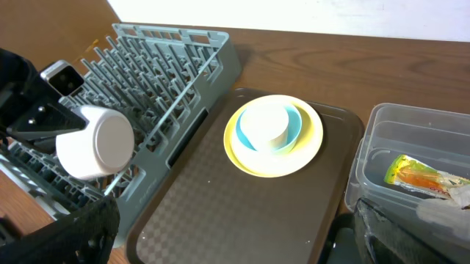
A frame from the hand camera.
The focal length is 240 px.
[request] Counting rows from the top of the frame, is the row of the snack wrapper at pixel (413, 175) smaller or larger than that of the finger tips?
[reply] The row number is smaller for the snack wrapper at pixel (413, 175).
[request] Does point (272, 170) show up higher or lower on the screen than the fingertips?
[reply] Point (272, 170) is higher in the 2D image.
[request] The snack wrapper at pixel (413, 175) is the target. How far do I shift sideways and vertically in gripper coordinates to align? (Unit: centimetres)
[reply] The sideways and vertical offset from the gripper's axis to the snack wrapper at pixel (413, 175) is 25.4 cm right and 12.5 cm down.
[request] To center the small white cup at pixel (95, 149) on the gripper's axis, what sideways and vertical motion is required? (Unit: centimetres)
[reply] The sideways and vertical offset from the gripper's axis to the small white cup at pixel (95, 149) is 18.5 cm left and 8.3 cm down.
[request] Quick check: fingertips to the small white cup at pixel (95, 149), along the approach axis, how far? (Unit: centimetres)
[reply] Along the tool axis, the small white cup at pixel (95, 149) sits beyond the tool tip by 20.6 cm.
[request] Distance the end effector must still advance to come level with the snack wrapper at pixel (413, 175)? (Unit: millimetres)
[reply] Along the gripper's pointing direction, the snack wrapper at pixel (413, 175) lies ahead of the fingertips by 207 mm.
